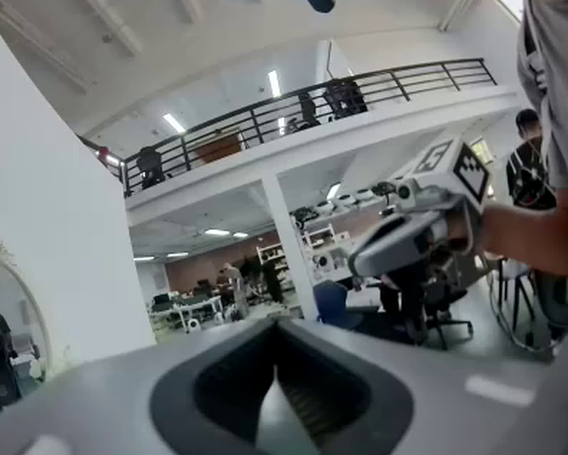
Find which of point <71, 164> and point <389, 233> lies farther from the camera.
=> Point <71, 164>
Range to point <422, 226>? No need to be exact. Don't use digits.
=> Nineteen centimetres
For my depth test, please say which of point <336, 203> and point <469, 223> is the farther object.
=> Point <336, 203>
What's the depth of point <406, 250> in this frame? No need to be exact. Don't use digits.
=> Eighteen centimetres
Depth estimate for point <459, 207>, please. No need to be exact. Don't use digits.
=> Eighteen centimetres
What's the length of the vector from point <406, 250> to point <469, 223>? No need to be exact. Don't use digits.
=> Seven centimetres
